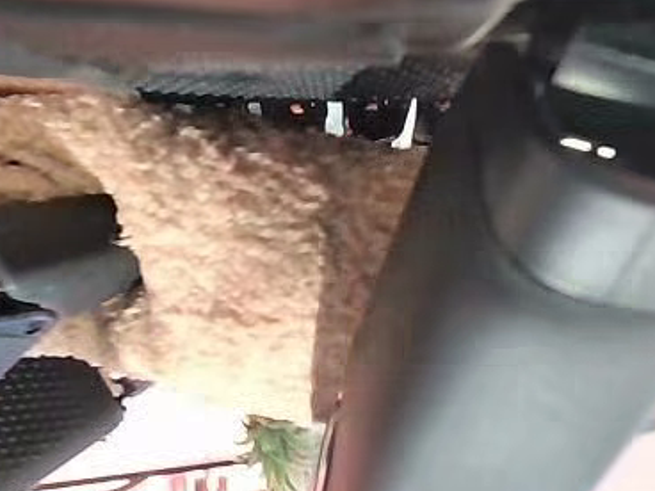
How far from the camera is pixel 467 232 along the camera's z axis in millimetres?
63

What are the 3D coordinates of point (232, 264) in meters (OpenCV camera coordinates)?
(-0.017, 0.003, 0.097)

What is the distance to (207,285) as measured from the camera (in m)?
0.10

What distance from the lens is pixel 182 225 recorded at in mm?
95

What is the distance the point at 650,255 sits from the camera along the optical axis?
5.7 cm

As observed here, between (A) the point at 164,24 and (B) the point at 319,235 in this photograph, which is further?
(B) the point at 319,235

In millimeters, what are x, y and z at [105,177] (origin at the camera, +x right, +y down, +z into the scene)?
(-39, -12, 94)

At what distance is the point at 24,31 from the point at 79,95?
0.04 meters

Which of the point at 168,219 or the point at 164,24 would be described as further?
the point at 168,219

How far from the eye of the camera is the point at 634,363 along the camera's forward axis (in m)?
0.07

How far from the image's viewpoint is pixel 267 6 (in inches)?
2.35

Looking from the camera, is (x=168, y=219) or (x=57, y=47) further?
(x=168, y=219)

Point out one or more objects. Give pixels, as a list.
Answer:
- cloth (239,258)

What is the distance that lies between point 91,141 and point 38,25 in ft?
0.12

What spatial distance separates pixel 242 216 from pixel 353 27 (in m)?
0.04

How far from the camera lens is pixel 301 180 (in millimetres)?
95

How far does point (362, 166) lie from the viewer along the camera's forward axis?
9.7 cm

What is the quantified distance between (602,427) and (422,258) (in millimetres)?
33
